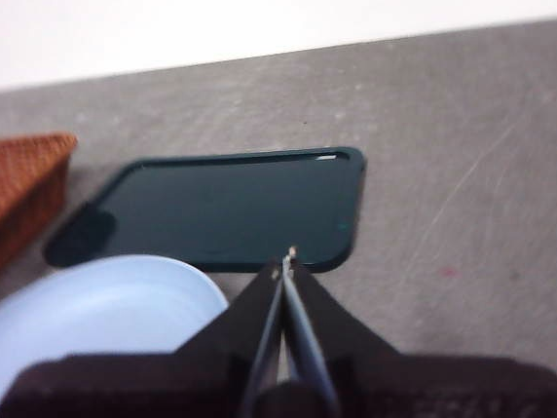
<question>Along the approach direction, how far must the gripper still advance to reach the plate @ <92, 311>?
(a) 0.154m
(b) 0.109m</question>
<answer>(a)</answer>
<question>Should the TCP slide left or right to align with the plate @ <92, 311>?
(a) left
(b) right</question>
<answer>(a)</answer>
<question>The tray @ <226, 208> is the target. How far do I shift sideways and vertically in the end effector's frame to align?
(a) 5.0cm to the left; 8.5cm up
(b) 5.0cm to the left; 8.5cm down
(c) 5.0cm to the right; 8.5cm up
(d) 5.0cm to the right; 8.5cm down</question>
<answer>(b)</answer>
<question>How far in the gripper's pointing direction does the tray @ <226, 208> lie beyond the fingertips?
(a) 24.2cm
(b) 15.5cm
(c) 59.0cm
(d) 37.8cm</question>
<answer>(a)</answer>
